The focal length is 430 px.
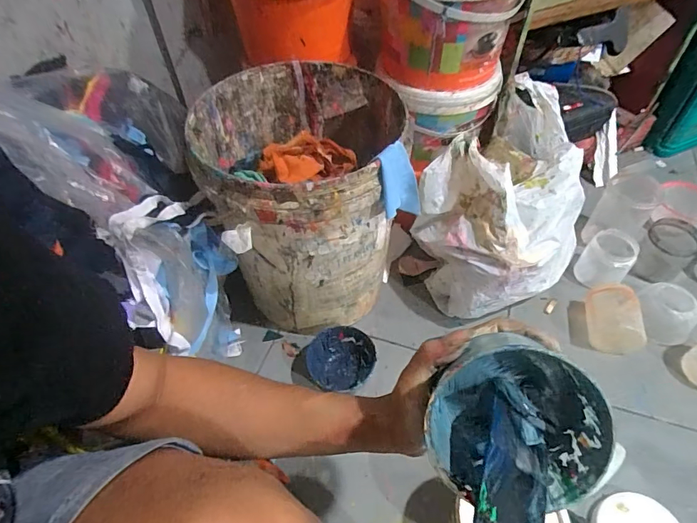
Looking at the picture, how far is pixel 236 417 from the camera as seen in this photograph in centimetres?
37.0

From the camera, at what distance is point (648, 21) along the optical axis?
91.7cm

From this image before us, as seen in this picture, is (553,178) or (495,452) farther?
(553,178)

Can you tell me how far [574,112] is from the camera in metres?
0.916

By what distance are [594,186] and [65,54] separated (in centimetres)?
116.9

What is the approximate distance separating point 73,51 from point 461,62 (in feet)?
2.304

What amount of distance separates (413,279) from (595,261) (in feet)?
1.198

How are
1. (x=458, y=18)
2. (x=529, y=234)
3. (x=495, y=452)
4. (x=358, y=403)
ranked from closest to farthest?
(x=495, y=452) → (x=358, y=403) → (x=458, y=18) → (x=529, y=234)

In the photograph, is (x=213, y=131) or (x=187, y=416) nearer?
(x=187, y=416)

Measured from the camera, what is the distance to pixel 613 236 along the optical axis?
0.832m

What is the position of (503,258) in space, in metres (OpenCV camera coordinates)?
(0.231, -0.005, 0.636)

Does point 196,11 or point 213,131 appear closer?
point 213,131

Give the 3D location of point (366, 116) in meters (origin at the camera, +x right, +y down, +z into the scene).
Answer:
(0.029, -0.235, 0.692)

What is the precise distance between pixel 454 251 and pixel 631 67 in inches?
28.11

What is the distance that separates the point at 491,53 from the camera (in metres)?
0.654

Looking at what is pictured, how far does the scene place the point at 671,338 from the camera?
75.7cm

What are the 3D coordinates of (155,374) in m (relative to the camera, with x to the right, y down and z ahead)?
(-0.170, 0.099, 0.376)

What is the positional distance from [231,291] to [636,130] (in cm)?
102.6

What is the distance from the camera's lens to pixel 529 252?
658 mm

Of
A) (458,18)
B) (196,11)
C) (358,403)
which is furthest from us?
(196,11)

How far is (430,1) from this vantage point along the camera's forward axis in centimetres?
57.2

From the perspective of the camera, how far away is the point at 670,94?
3.291ft

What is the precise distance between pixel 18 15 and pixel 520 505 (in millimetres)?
994
